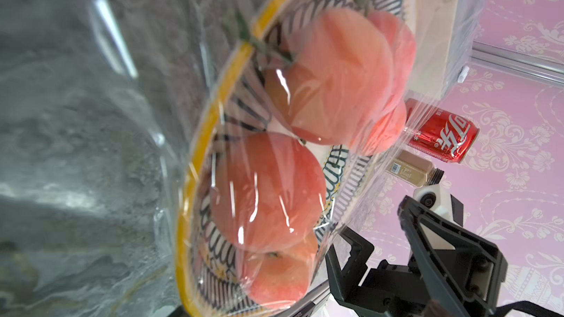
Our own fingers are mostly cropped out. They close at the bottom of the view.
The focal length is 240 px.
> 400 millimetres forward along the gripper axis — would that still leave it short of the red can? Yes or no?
no
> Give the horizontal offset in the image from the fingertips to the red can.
197 millimetres to the right
